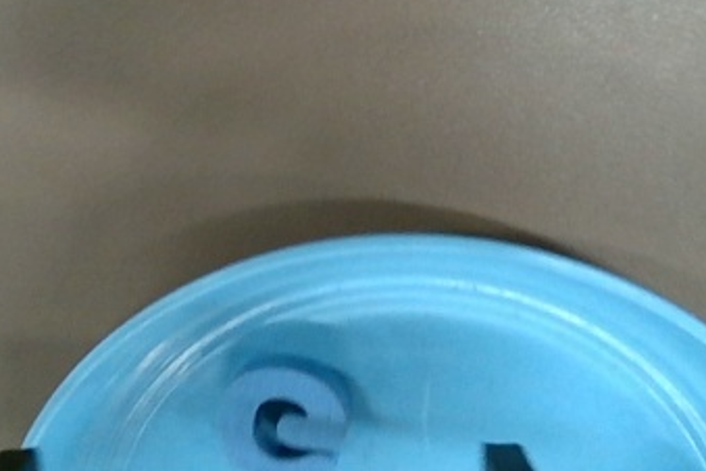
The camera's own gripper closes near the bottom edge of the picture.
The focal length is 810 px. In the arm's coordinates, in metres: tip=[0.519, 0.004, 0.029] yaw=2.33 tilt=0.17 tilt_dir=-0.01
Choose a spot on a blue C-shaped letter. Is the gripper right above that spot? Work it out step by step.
Blue C-shaped letter: at (288, 422)
Where the gripper would land: (281, 402)
Gap right in the image ≈ 0.002 m
Gap up in the image ≈ -0.006 m
Image right, in the arm's axes = (cos(yaw), sin(yaw)) = (cos(2.33), sin(2.33)) = (-0.688, 0.725)
Image up, in the arm's axes = (-sin(yaw), cos(yaw)) = (-0.725, -0.688)
Move = gap right * image right + gap up * image up = 0.002 * (-0.688, 0.725) + (-0.006) * (-0.725, -0.688) = (0.003, 0.006) m
New position = tip + move = (0.519, 0.004) + (0.003, 0.006) = (0.522, 0.010) m
Distance to move = sqrt(0.003^2 + 0.006^2) = 0.007 m
Lined up (within 0.02 m)? 0.007 < 0.02, so yes
